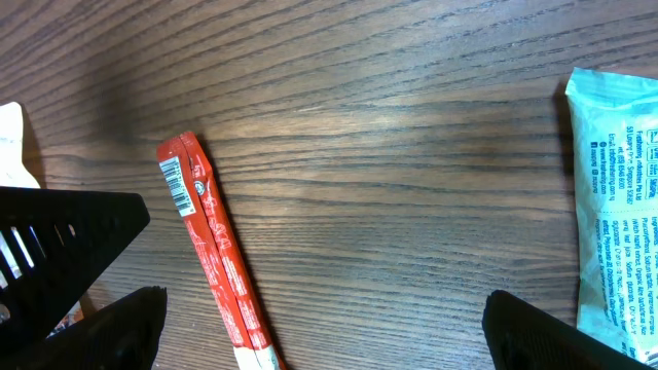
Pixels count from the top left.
Swiping the orange wrapper away from the gripper: right or left, from the camera's view? -> Left.
In a horizontally flipped copy of this photo, which side of the orange wrapper would the packet at (613, 99) be on: right or left? -> Left.
After a left-right mirror of this image, would the packet at (613, 99) sit in the right or left half? -> Left.
In a depth map coloured red for near and blue for far, would the packet at (613, 99) be bluer than the orange wrapper? -> No.
